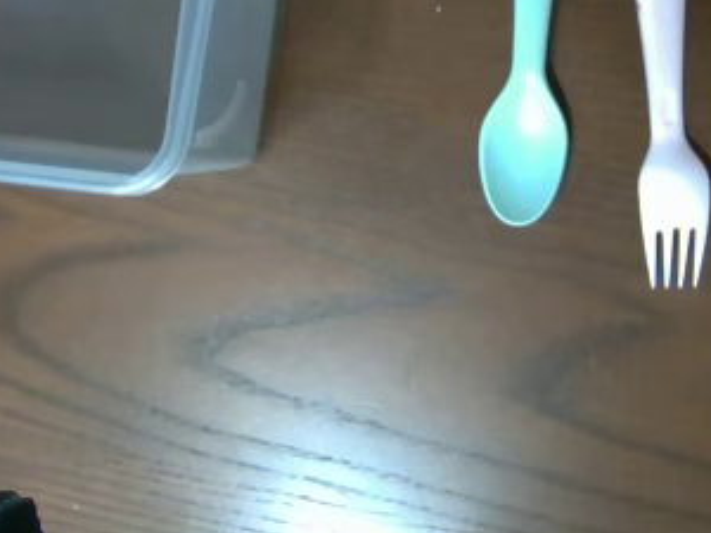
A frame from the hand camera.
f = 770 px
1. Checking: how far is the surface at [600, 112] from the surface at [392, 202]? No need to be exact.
9 cm
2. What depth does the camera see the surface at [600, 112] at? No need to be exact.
29 cm
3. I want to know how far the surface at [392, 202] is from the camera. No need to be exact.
31 cm
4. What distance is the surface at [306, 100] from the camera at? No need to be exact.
31 cm
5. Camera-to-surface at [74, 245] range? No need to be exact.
34 cm
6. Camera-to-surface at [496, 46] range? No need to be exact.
30 cm
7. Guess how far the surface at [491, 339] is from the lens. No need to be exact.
31 cm
